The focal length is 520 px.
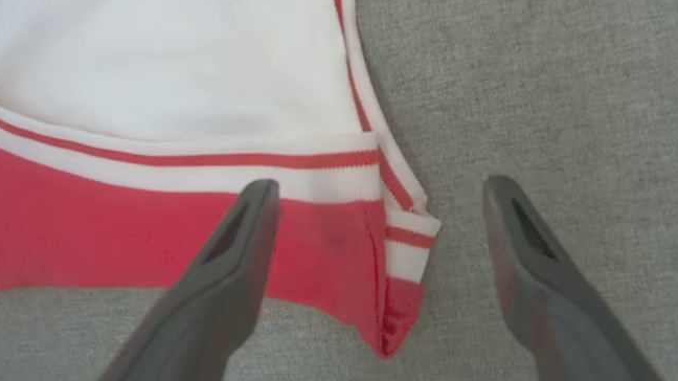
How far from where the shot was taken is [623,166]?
124 millimetres

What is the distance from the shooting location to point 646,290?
12.3cm

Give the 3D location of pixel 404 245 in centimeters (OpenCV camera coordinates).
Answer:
(1.8, 1.5, 14.3)

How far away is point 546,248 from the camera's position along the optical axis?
88 millimetres

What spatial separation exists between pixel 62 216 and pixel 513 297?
0.158 meters

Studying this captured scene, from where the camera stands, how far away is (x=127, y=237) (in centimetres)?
17.6

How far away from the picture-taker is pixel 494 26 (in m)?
0.138

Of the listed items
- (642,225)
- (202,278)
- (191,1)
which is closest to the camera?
(202,278)

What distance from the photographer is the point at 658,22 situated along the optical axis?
0.123 meters

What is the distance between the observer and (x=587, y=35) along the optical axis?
129 millimetres

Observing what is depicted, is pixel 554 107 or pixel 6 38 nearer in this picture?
pixel 554 107

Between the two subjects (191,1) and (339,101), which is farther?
(191,1)

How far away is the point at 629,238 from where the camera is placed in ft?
0.405

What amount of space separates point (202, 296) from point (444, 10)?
0.341 ft

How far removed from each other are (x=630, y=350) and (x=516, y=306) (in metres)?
0.021

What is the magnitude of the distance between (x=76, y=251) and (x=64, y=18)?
0.261 feet

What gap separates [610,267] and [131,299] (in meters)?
0.148

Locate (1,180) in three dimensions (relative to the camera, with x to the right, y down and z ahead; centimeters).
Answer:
(-11.9, -0.4, 19.4)

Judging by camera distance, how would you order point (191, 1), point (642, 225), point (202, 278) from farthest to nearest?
point (191, 1)
point (642, 225)
point (202, 278)

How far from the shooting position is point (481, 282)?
137mm

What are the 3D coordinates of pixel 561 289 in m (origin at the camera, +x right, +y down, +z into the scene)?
(0.034, 0.015, 0.077)

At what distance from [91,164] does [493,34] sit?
0.437 ft

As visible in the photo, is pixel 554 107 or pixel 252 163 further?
pixel 252 163
